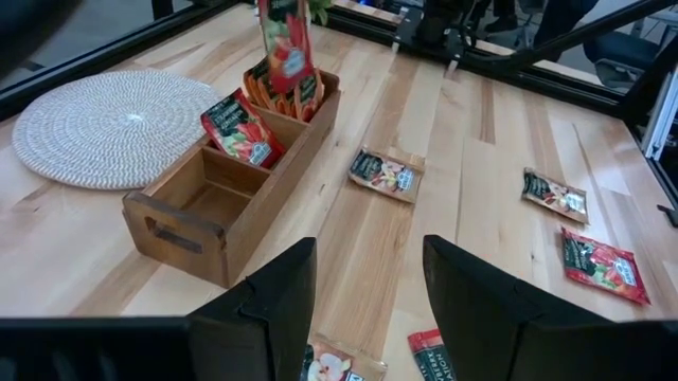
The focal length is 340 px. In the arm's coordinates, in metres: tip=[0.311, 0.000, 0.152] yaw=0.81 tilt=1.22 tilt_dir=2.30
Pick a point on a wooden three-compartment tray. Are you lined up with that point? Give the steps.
Wooden three-compartment tray: pixel (189, 241)
Going straight down, the gripper lands: below the image
Error right in the image ~ -0.092 m
Error up in the image ~ 0.084 m
Image right, in the arm's axes = (cos(yaw), sin(yaw)) = (cos(0.81), sin(0.81)) = (0.689, 0.724)
Image up, in the arm's axes = (-sin(yaw), cos(yaw)) = (-0.724, 0.689)
Move = error right * image right + error up * image up = -0.092 * (0.689, 0.724) + 0.084 * (-0.724, 0.689) = (-0.124, -0.009) m
Goal = tip + move = (0.311, 0.000) + (-0.124, -0.009) = (0.187, -0.009) m
Distance to move = sqrt((-0.124)**2 + (-0.009)**2) = 0.124 m
Lined up (within 0.02 m)? 0.124 >= 0.02, so no
